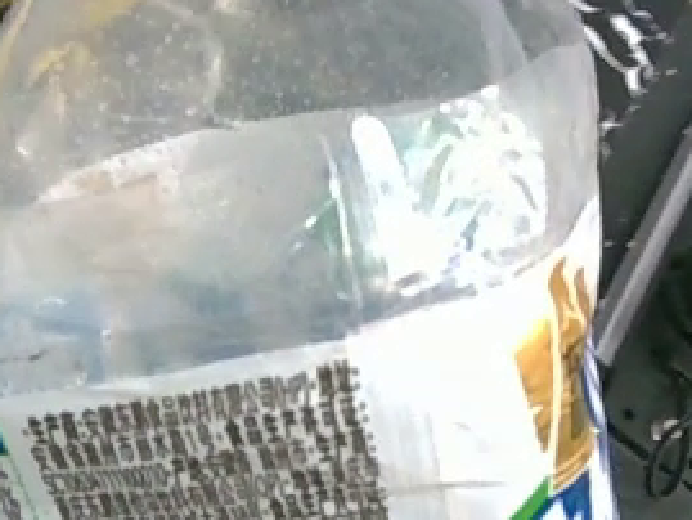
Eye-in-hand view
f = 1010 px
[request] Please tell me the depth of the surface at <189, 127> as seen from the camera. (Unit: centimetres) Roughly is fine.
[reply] 7 cm
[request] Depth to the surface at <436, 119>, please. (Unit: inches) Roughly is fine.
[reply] 3 in
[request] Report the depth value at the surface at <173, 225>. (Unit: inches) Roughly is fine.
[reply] 3 in
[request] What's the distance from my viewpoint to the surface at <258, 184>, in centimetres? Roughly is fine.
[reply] 7 cm
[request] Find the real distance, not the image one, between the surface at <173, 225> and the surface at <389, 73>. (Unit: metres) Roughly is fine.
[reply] 0.02 m
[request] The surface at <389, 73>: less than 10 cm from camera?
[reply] yes
